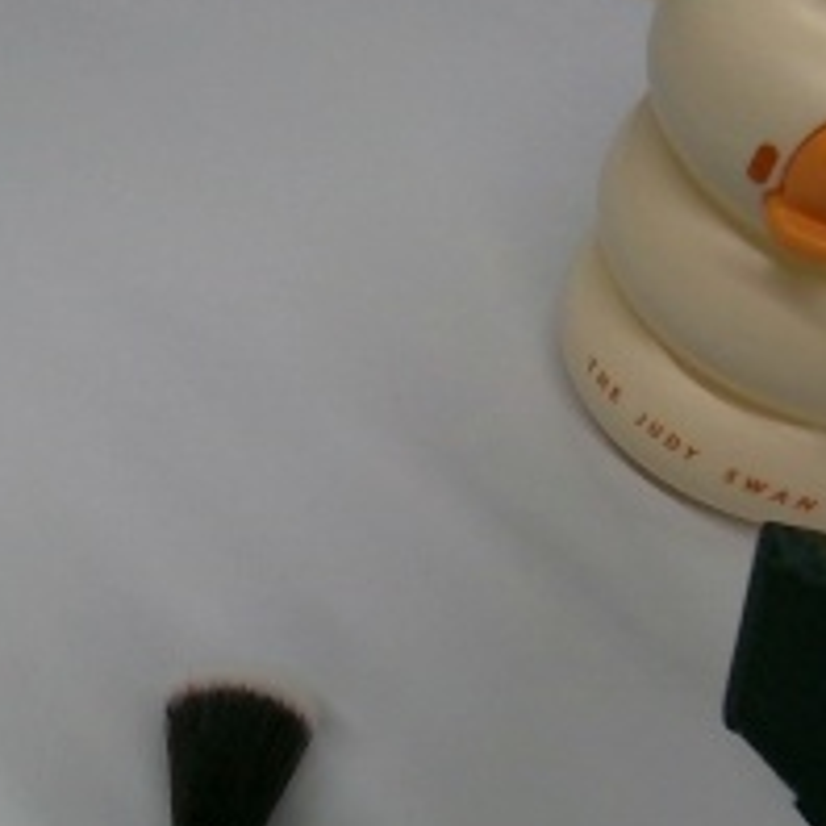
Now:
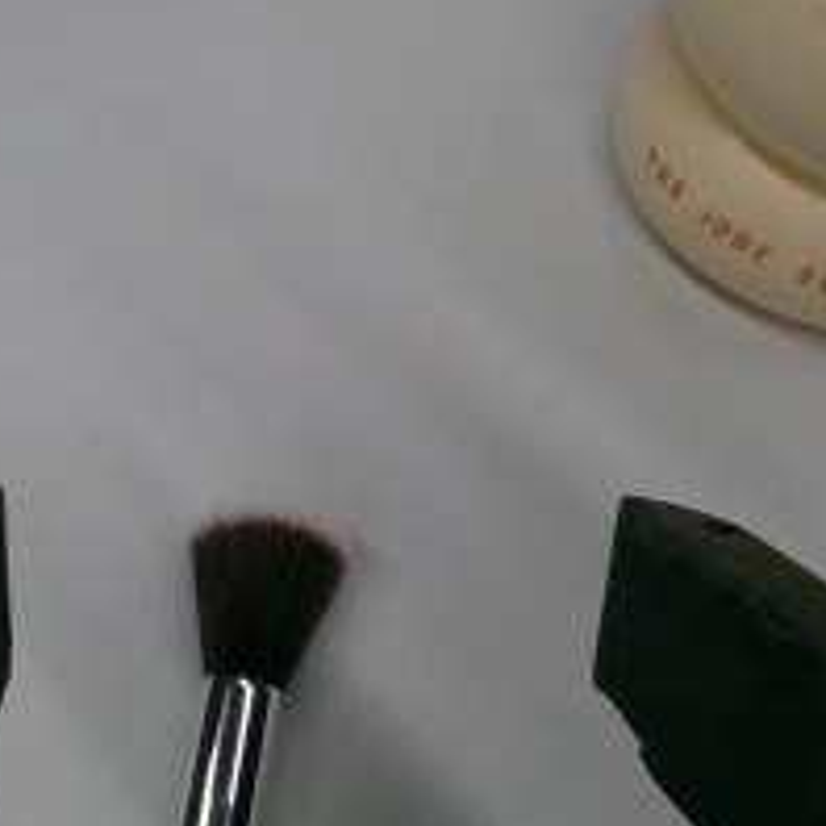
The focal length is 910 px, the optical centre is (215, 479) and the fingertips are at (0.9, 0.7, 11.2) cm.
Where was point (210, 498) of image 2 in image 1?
[185, 667]
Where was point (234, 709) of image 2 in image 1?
out of view
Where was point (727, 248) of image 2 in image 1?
[661, 447]
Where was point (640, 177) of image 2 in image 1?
[583, 380]
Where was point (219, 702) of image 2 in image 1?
out of view
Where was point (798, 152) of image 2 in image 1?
[717, 371]
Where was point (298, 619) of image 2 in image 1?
[264, 784]
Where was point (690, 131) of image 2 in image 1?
[625, 346]
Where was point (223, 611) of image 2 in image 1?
[195, 776]
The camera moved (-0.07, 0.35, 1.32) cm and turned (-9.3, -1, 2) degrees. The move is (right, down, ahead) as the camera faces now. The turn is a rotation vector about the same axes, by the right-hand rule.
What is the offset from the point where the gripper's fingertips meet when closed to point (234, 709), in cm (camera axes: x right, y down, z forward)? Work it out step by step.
In image 1: out of view, so can't triangulate
Depth ≈ 14.9 cm
Right of the camera = (x - centre x) * depth / focal length = (234 - 215) * 14.9 / 910 = 0.3 cm
Down from the camera = (y - centre y) * depth / focal length = (709 - 479) * 14.9 / 910 = 3.8 cm
From the fingertips = (right, down, depth) - fingertips = (0.3, 3.8, 14.9) - (0.9, 0.7, 11.2) = (-0.6, 3.1, 3.7) cm
Is that point where the fingertips would close? no
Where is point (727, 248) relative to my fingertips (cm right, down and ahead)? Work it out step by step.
In image 1: (661, 447)
Lens distortion: small
Corrected for the turn = (661, 447) rotated by (9.3, 1, -2) degrees = (686, 280)
Disparity in x = 686 - 727 = -41 px
Pixels from centre = 686 - 215 = 471 px
Depth = (focal length * move right - pixels from centre * move ahead) / disparity = (910 * (-0.07) - 471 * 1.32) / (-41) = (-63.7 - 621.72) / (-41) = -685.42 / (-41) = 16.7 cm
Right of the camera = (x - centre x) * depth / focal length = (727 - 215) * 16.7 / 910 = 9.4 cm
Down from the camera = (y - centre y) * depth / focal length = (248 - 479) * 16.7 / 910 = -4.2 cm
From the fingertips = (right, down, depth) - fingertips = (9.4, -4.2, 16.7) - (0.9, 0.7, 11.2) = (8.5, -4.9, 5.5) cm
Is that point where the fingertips would close? no
